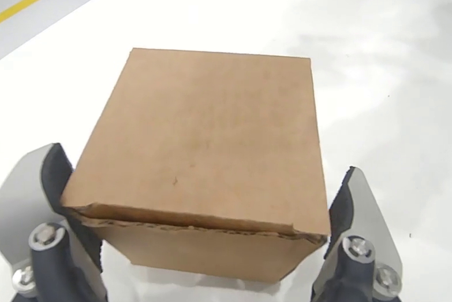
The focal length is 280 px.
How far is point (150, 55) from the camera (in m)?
0.125
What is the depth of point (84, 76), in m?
0.242
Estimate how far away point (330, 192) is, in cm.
17.6
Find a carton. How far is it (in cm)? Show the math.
Location: (205, 149)
Endpoints: (80, 157), (323, 173)
Size in the image = sqrt((323 - 80)**2 + (173 - 157)**2) = 244 px
Actual size ~ 8.4 cm
Depth = focal length * actual size / size in the image = 280 * 8.4 / 244 = 9.6 cm
